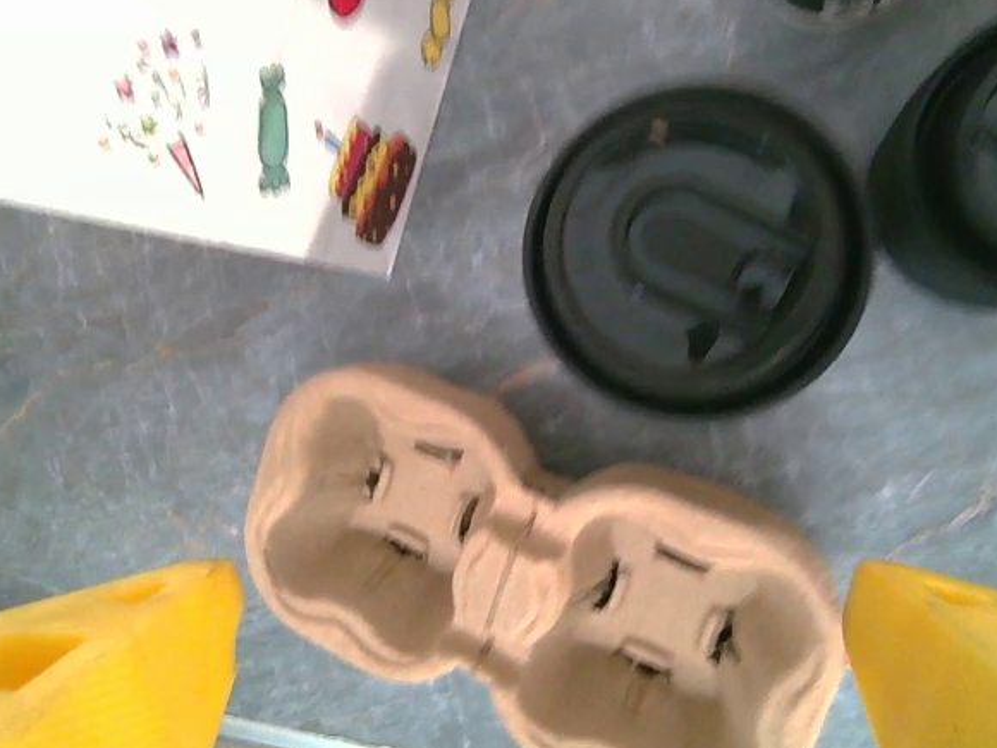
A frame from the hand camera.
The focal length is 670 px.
Is there more horizontal room between the round black plastic lid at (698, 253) and the right edge of the photo than between it and the left edge?
A) no B) yes

A

Looking at this photo directly, which side of the picture is the round black plastic lid on, left or right?
A) right B) left

A

Reading the image line by line, starting at the top like a page of text, which of the round black plastic lid or the brown moulded-pulp cup carrier comes earlier?
A) the brown moulded-pulp cup carrier B) the round black plastic lid

B

